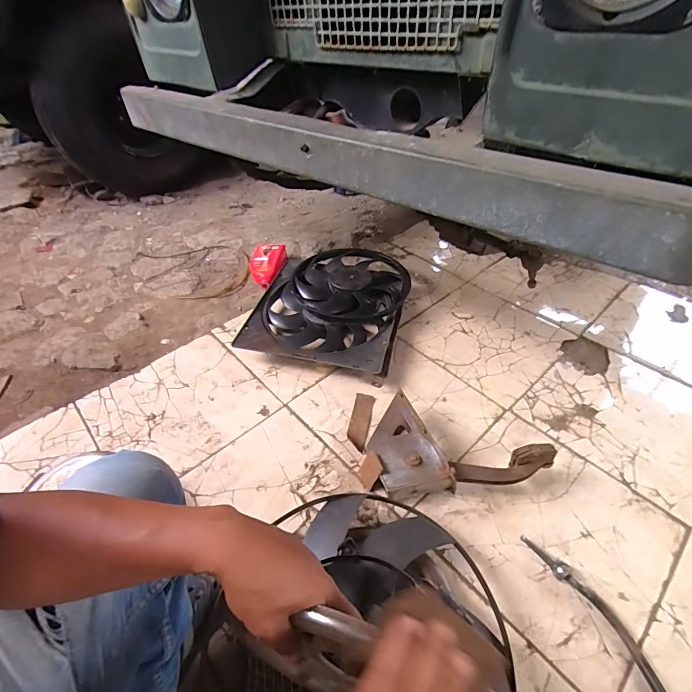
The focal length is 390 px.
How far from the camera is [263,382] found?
3.393 ft

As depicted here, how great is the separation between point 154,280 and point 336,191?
0.90m

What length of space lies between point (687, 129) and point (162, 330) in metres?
1.19

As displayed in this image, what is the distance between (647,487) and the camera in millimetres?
816

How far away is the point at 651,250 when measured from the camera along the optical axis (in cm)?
50.6

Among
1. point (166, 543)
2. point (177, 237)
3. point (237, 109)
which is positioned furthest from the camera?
point (177, 237)

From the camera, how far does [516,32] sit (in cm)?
52.9

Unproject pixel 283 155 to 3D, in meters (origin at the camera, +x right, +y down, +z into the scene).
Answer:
(-0.134, -0.407, 0.823)

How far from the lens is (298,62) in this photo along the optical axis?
3.077 ft

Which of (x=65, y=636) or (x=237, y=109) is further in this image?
(x=237, y=109)

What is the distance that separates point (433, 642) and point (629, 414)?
35.68 inches

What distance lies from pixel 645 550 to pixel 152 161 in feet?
6.49

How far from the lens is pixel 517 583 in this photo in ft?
2.31

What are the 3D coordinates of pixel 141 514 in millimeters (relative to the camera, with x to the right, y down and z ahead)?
(-168, 138, 317)

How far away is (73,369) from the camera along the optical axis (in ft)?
3.28

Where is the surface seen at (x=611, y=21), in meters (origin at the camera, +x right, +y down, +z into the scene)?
(0.331, -0.404, 0.481)

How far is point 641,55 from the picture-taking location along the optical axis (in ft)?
1.59

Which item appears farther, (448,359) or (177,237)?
(177,237)

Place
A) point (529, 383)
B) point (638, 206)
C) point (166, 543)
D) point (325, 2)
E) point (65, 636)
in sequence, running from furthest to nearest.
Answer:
1. point (529, 383)
2. point (325, 2)
3. point (638, 206)
4. point (65, 636)
5. point (166, 543)

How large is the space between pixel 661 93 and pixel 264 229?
1.32 meters

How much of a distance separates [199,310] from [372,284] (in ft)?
1.80

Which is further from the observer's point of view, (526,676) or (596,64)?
(526,676)

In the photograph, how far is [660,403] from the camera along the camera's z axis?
37.50 inches
